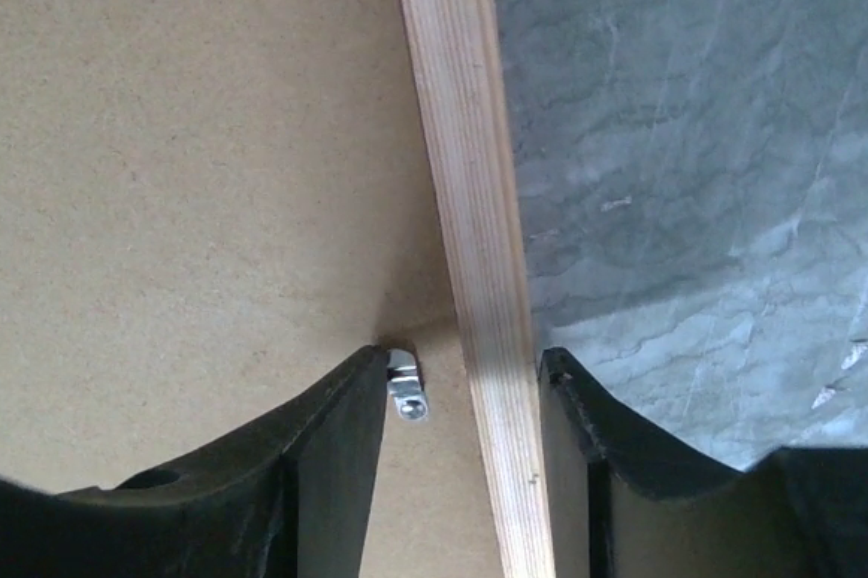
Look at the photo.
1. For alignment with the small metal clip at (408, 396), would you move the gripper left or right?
Left
